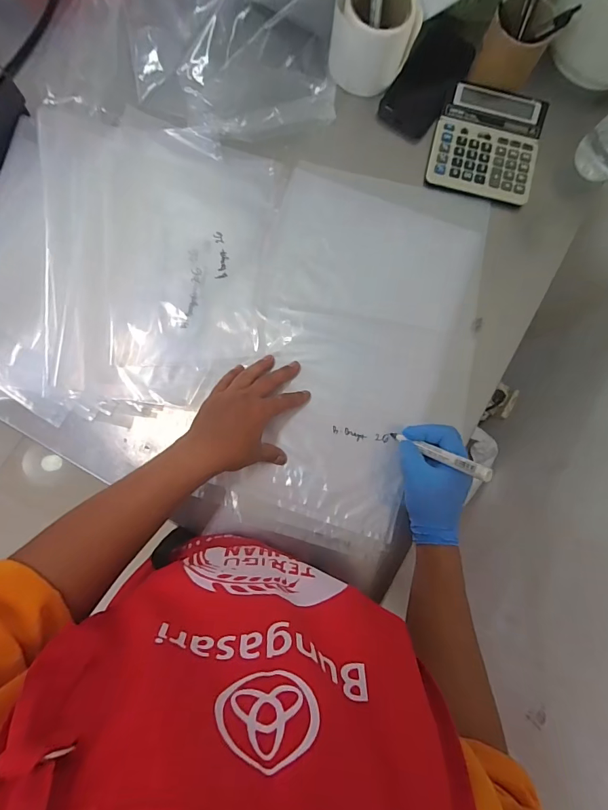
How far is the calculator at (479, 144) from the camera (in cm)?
57.9
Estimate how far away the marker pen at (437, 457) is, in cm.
46.7
